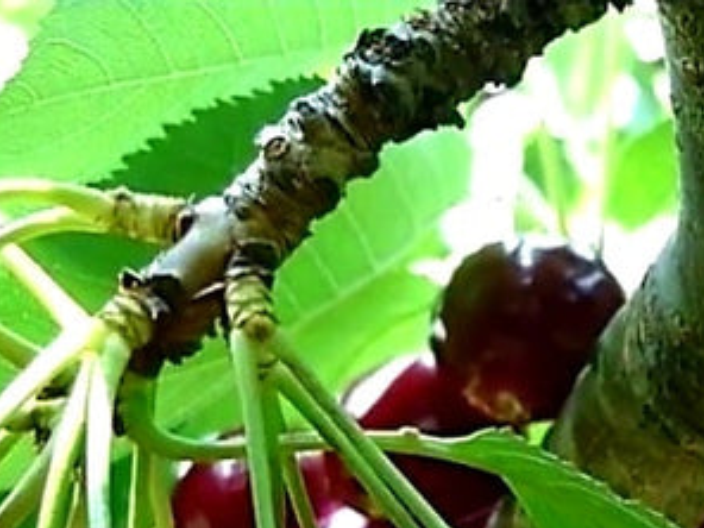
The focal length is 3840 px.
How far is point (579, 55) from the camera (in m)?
0.365
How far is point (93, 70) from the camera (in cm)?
29.1
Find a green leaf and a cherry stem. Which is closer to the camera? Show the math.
Green leaf: pixel (346, 281), depth ~ 33.0 cm
Cherry stem: pixel (267, 505), depth ~ 23.5 cm
Depths: 23.5 < 33.0
Closer: cherry stem
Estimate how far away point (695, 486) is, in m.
0.279
